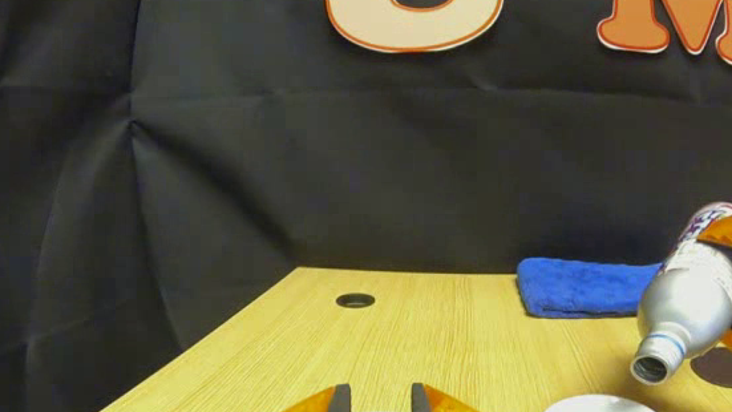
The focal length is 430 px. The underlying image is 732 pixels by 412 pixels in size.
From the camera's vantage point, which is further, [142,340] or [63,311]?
[142,340]

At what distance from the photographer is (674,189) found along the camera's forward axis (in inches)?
21.42

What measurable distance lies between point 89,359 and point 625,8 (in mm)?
983

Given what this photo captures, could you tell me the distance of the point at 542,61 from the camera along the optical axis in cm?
55.5

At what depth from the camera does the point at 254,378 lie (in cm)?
36.0

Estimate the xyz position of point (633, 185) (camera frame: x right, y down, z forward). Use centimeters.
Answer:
(41.2, -3.8, 56.4)

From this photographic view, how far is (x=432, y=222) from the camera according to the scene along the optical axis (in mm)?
669

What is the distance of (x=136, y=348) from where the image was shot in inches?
23.36

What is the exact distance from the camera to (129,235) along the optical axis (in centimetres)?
60.9

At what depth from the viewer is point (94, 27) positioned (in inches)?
19.36

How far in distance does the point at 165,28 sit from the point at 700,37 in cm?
86.1

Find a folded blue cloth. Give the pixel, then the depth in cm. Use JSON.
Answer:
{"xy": [577, 285], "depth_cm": 53.7}

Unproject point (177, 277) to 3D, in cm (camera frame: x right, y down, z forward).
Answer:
(-33.2, 14.1, 68.6)

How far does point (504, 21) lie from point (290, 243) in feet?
1.762

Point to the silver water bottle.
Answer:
(684, 305)

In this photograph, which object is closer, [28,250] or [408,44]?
[28,250]

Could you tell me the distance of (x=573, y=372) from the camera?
35.4 centimetres

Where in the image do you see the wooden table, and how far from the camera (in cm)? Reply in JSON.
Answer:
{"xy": [437, 336], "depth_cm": 46.9}

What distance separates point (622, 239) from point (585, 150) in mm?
177

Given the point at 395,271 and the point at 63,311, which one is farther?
the point at 395,271
